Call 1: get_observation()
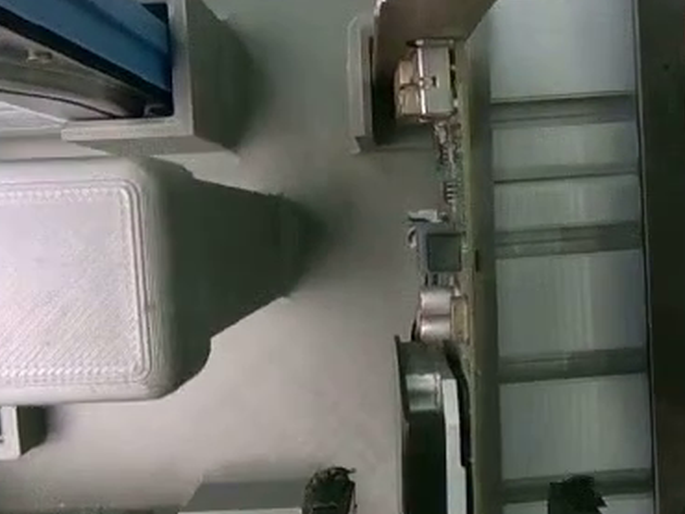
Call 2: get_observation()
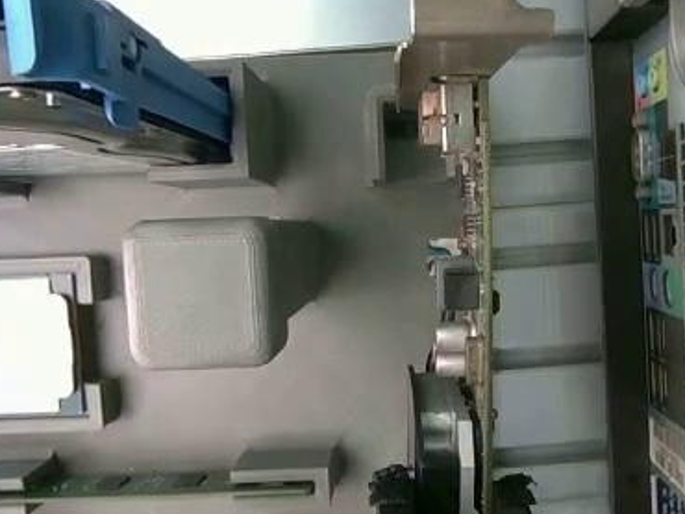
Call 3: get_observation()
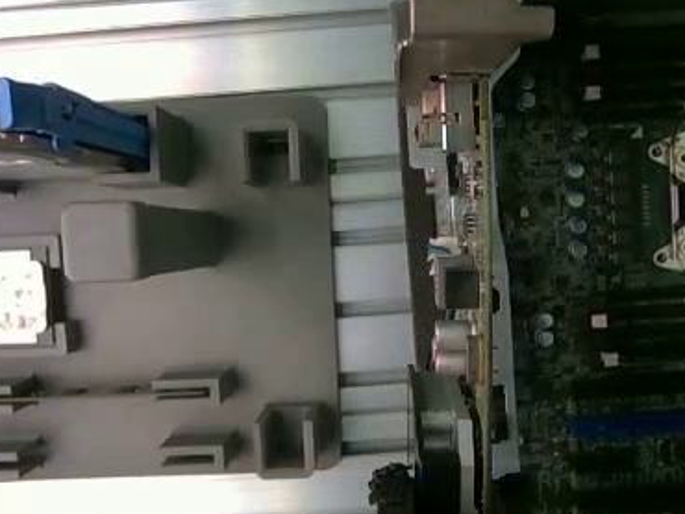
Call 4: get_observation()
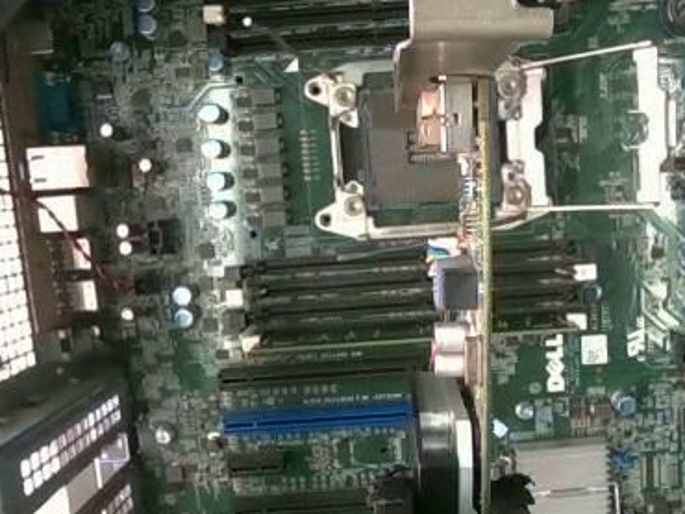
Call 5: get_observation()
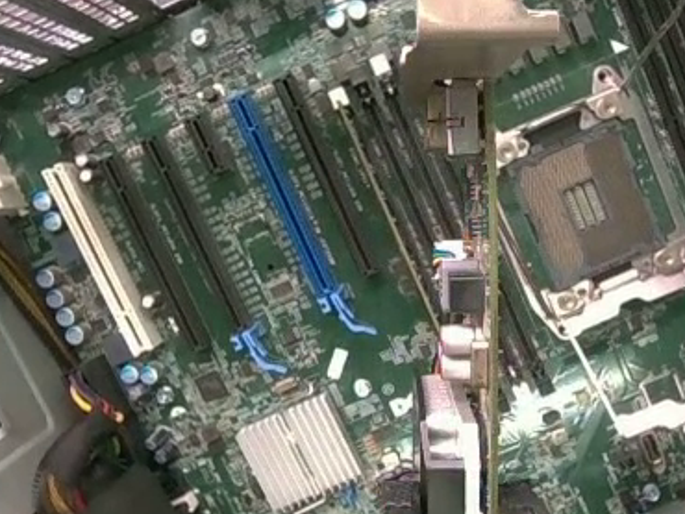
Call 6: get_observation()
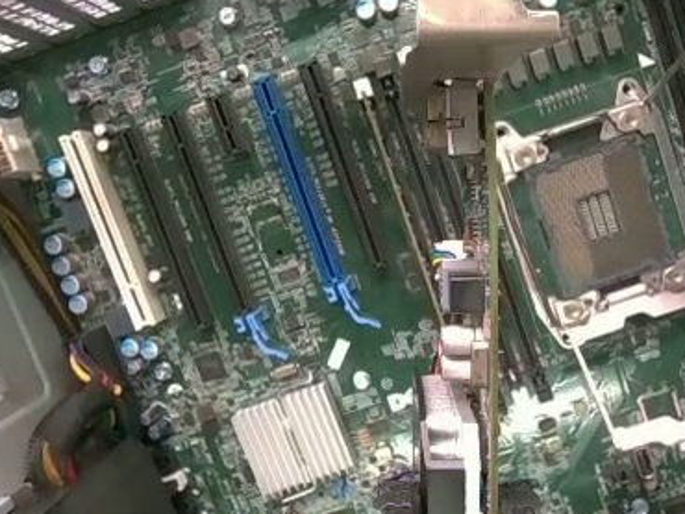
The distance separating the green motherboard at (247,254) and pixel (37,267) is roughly 87 millimetres.
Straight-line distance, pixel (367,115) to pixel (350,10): 44 millimetres.
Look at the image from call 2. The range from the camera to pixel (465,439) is 145 millimetres.
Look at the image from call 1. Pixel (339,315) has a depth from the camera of 225 millimetres.
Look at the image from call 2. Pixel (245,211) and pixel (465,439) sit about 159 millimetres from each other.
